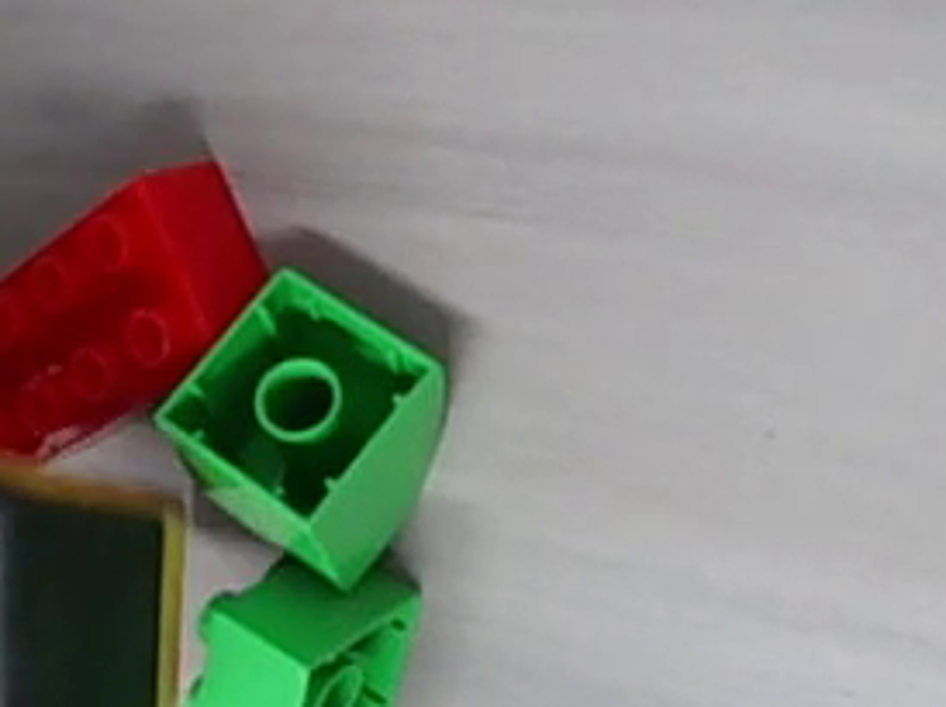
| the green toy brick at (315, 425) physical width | 0.039 m |
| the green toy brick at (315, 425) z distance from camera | 0.220 m |
